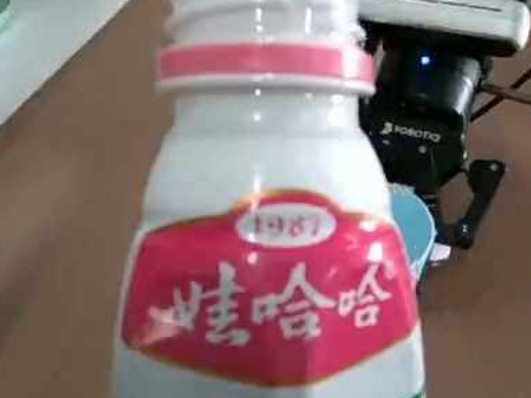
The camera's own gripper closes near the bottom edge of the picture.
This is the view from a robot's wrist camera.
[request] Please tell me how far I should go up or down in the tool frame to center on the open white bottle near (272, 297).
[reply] 2in up.
